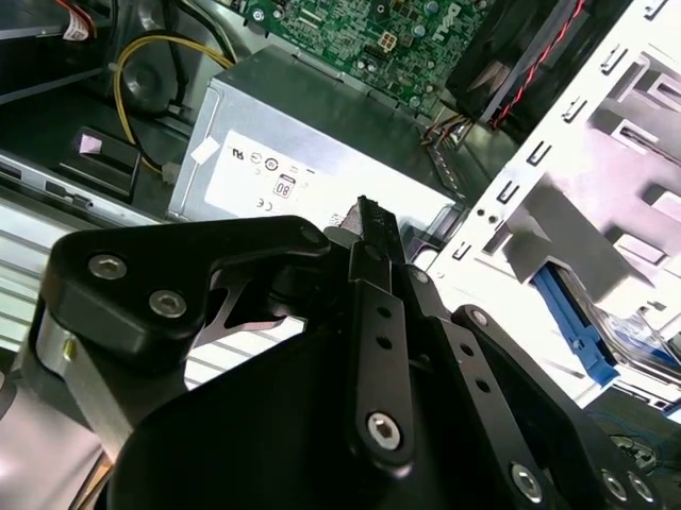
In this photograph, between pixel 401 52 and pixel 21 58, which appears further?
pixel 401 52

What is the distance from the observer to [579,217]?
32.7cm

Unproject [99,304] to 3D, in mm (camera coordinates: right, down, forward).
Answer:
(-39, 8, 68)

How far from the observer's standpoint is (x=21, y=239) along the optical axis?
0.733 feet

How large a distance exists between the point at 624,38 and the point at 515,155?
2.24 inches

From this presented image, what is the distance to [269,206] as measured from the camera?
0.223m

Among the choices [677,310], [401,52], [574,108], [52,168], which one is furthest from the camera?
[677,310]

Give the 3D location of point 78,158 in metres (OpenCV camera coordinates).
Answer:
(-0.134, -0.048, 0.214)

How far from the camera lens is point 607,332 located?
0.997 ft

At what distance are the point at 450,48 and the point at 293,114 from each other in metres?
0.168

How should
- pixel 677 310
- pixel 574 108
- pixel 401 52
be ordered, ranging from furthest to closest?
pixel 677 310 > pixel 401 52 > pixel 574 108

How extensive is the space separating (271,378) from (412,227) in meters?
0.162

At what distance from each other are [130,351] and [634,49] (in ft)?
0.660

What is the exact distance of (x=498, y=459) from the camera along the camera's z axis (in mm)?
64

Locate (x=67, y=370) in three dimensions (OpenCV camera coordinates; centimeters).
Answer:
(-5.0, 2.2, 7.6)

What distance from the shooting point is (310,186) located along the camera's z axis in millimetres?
216

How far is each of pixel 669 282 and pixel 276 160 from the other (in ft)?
1.429

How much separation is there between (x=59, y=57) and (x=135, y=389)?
0.286m

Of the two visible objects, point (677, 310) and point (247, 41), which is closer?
point (247, 41)

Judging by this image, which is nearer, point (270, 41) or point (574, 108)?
point (574, 108)

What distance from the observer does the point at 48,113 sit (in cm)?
27.5

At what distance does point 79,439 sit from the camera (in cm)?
37.6

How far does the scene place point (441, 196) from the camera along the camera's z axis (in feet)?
0.709
